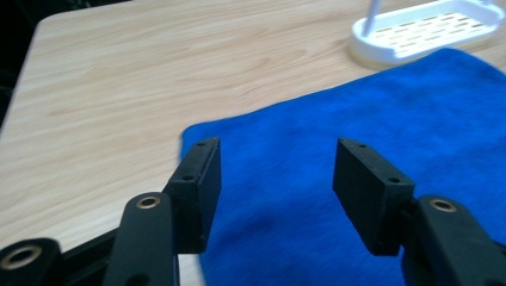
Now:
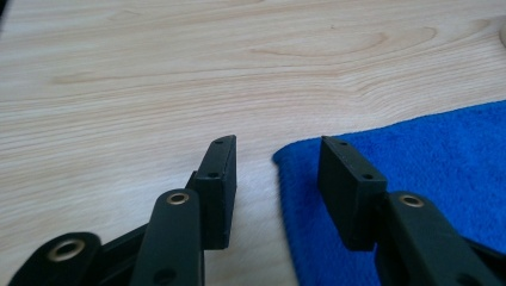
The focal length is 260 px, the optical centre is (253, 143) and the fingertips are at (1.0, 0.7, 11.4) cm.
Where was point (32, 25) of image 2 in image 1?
[37, 84]
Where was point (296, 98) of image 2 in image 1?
[201, 104]
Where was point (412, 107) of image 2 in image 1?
[275, 100]
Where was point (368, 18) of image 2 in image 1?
[259, 49]
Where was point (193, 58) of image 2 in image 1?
[139, 90]
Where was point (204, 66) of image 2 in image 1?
[145, 93]
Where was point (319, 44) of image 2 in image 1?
[222, 70]
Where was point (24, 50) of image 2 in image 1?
[31, 99]
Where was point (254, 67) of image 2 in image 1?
[177, 90]
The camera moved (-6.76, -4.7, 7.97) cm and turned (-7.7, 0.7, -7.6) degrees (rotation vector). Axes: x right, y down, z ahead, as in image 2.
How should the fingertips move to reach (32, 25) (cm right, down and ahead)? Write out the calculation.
In image 1: (37, 84)
Lens distortion: small, but there's too little parallax to triangulate reliably
Estimated depth ≈ 17.1 cm
Right of the camera = (x - centre x) · depth / focal length = (32 - 253) · 17.1 / 260 = -14.5 cm
Down from the camera = (y - centre y) · depth / focal length = (25 - 143) · 17.1 / 260 = -7.8 cm
From the fingertips = (right, down, depth) - fingertips = (-14.5, -7.8, 17.1) - (1.0, 0.7, 11.4) = (-15.5, -8.5, 5.7) cm
If I closed now, would that point be between the fingertips? no
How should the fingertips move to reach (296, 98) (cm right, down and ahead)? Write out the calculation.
In image 1: (201, 104)
Lens distortion: small
Without the rotation = (201, 104) rotated by (7.7, -0.7, 7.6) degrees = (204, 60)
Disparity in x = 204 - 296 = -92 px
Pixels from centre = 204 - 253 = -49 px
Depth = (focal length · move right - pixels from centre · move ahead) / disparity = (260 · (-6.76) - (-49) · 7.97) / (-92) = (-1757.6 - (-390.53)) / (-92) = -1367.07 / (-92) = 14.9 cm
Right of the camera = (x - centre x) · depth / focal length = (296 - 253) · 14.9 / 260 = 2.5 cm
Down from the camera = (y - centre y) · depth / focal length = (98 - 143) · 14.9 / 260 = -2.6 cm
From the fingertips = (right, down, depth) - fingertips = (2.5, -2.6, 14.9) - (1.0, 0.7, 11.4) = (1.5, -3.3, 3.5) cm
If I closed now, would that point be between the fingertips? no
